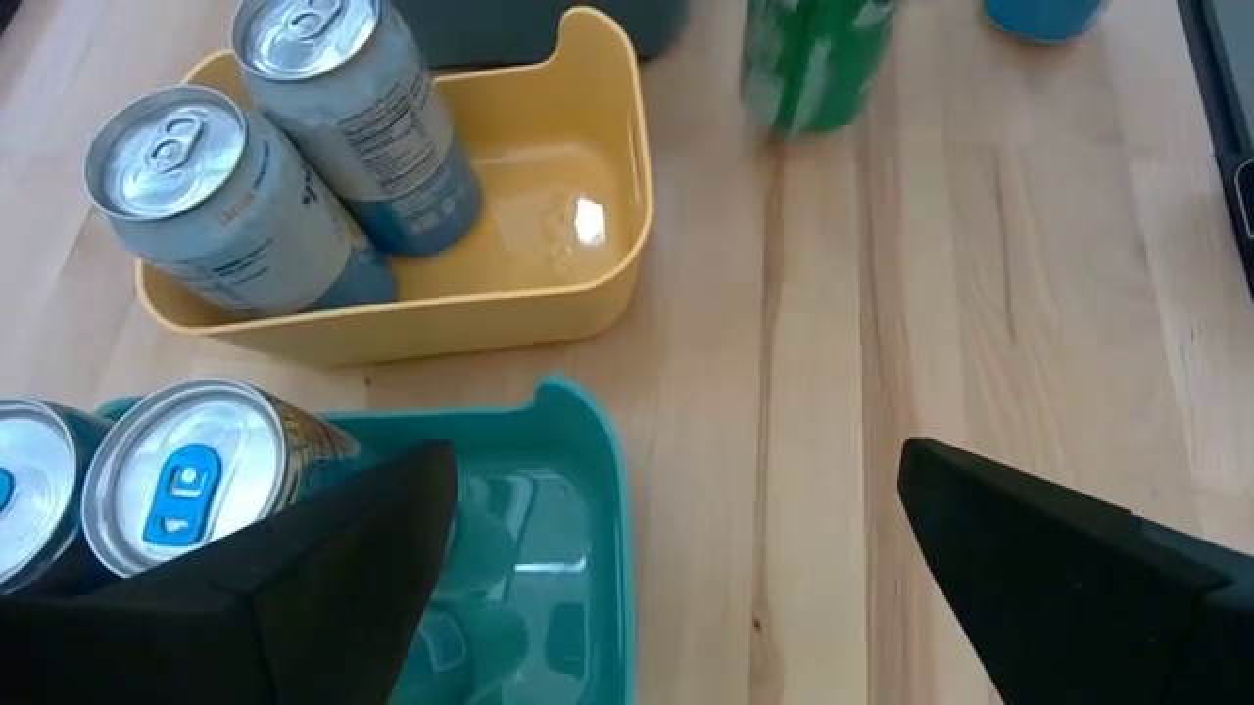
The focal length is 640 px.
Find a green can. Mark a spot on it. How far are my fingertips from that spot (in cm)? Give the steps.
Where the fingertips would meet: pixel (691, 469), depth ~ 11.0 cm
Green can: pixel (816, 40), depth ~ 25.5 cm
Ahead = object depth - fingertip depth = 25.5 - 11.0 = 14.5 cm
Right of the fingertips ~ 6.4 cm
Down from the fingertips ~ -14.8 cm
Distance = sqrt(ahead**2 + right**2 + down**2) = sqrt(14.5**2 + 6.4**2 + (-14.8)**2) = 21.7 cm
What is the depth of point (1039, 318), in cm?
30.4
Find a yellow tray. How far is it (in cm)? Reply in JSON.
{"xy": [545, 118], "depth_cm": 33.4}
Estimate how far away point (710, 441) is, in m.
0.29
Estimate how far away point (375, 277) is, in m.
0.29
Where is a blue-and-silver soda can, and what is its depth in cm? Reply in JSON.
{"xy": [337, 77], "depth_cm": 22.1}
